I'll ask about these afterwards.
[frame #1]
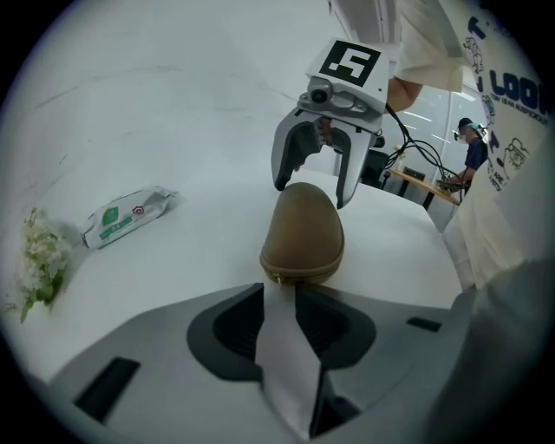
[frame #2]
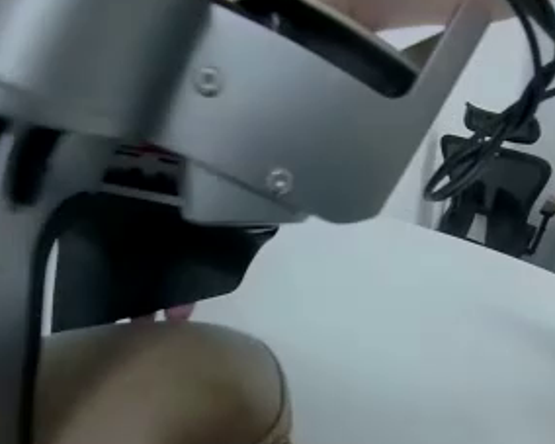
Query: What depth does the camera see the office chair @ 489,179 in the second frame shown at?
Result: 132.7cm.
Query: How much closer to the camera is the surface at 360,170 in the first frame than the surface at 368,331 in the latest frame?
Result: 6.9cm.
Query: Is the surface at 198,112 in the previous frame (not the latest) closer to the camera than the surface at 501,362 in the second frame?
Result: No.
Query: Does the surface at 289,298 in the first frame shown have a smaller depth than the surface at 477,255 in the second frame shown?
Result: Yes.
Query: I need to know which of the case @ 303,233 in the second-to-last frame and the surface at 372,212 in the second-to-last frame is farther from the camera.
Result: The surface at 372,212 in the second-to-last frame.
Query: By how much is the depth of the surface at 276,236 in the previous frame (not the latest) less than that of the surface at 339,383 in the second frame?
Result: 2.8cm.
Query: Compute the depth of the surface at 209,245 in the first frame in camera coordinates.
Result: 15.3cm.
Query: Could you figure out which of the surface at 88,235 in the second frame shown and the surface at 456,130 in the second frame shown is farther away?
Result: The surface at 456,130 in the second frame shown.
